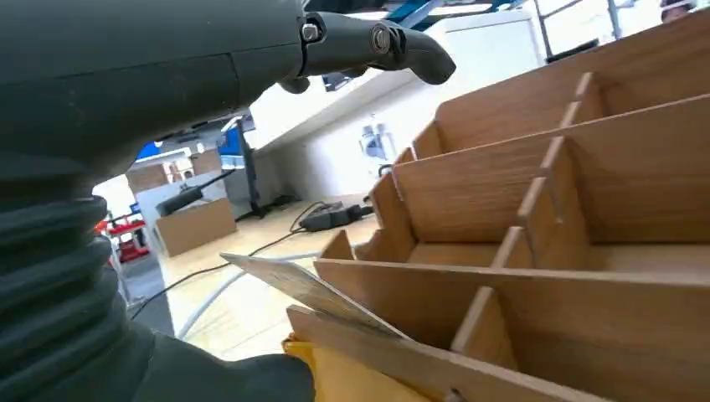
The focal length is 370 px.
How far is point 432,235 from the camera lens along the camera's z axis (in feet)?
0.784

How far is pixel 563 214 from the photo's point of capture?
15.4 centimetres

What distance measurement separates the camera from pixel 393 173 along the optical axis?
0.236 metres

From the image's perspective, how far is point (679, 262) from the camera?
0.143 metres

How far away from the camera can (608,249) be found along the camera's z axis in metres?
0.167

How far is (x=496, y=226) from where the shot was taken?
20.8 centimetres

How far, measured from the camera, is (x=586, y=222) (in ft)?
0.563

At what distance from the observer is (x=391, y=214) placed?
232 millimetres

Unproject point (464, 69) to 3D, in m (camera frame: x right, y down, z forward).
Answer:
(0.143, -0.174, 0.474)

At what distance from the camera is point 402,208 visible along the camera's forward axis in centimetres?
24.1
